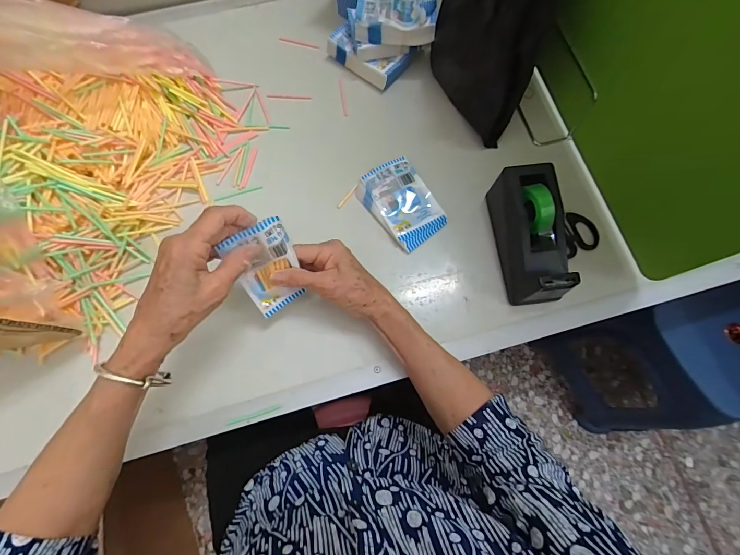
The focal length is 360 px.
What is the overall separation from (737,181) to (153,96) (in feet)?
2.314

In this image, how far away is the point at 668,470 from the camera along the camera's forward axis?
0.971m

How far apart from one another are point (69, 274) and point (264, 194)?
0.241 m

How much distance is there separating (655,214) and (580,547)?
422 millimetres

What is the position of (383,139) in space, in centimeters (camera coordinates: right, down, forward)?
(1.9, -19.2, 49.8)

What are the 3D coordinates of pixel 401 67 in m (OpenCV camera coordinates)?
(0.044, -0.297, 0.504)

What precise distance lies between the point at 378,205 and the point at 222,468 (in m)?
0.449

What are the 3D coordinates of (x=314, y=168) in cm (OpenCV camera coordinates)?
(-7.5, -14.8, 48.6)

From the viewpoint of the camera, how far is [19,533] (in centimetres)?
24.7

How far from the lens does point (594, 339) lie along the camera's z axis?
3.382ft

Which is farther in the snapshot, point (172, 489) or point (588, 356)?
point (588, 356)

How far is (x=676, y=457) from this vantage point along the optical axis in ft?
3.228

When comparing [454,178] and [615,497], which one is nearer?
[454,178]

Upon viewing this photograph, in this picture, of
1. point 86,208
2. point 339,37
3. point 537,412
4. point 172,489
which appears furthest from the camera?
point 537,412

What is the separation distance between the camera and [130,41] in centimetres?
44.1

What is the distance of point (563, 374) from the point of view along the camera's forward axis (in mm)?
1019

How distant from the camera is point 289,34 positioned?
54.8 centimetres

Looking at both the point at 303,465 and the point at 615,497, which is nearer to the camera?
the point at 303,465

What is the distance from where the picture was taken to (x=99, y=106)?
464 mm

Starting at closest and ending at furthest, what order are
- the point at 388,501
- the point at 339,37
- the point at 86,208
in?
the point at 388,501, the point at 86,208, the point at 339,37

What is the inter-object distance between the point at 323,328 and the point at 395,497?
18.9 cm

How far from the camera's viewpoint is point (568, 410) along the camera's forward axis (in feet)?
3.313

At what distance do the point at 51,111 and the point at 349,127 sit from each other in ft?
1.229
